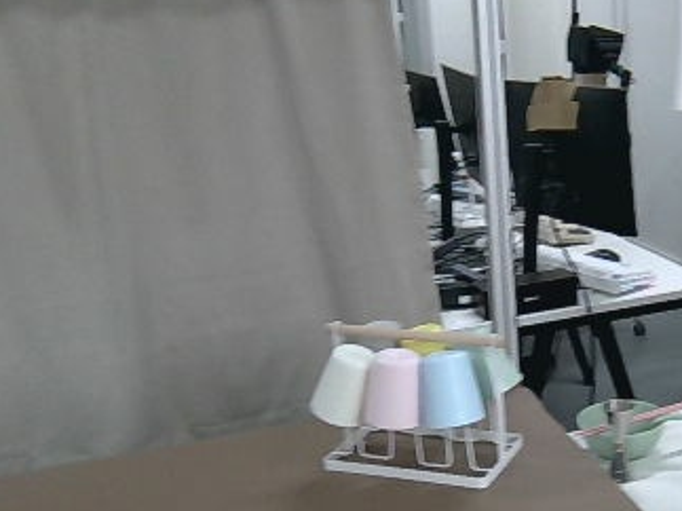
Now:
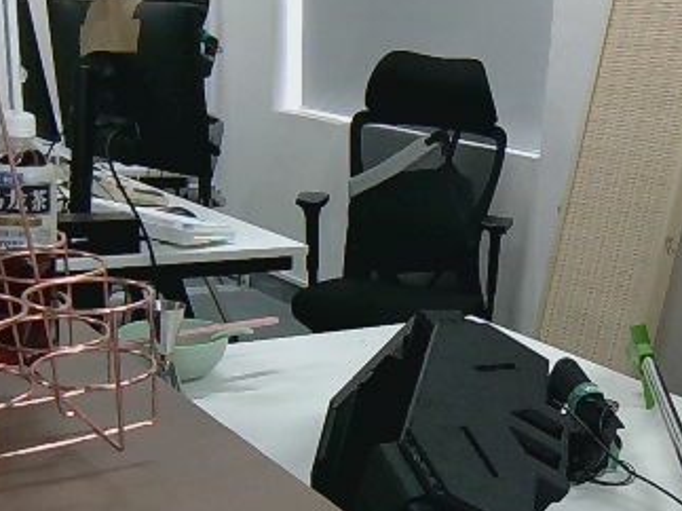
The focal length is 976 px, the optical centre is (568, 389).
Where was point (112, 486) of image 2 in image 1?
out of view
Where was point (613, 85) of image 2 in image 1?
out of view
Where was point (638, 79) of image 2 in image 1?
out of view
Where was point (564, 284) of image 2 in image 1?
out of view
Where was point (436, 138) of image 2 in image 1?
out of view
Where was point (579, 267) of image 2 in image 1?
out of view
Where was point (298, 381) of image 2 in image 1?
out of view
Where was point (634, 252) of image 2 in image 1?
out of view
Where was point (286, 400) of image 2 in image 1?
out of view
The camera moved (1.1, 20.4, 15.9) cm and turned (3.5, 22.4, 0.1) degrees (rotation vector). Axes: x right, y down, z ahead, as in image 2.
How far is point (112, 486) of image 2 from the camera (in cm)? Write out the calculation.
Match in image 1: out of view, so can't triangulate
Depth by eye ≈ 71.4 cm
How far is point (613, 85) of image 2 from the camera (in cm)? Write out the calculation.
Match in image 1: out of view, so can't triangulate
Depth by eye ≈ 270.1 cm
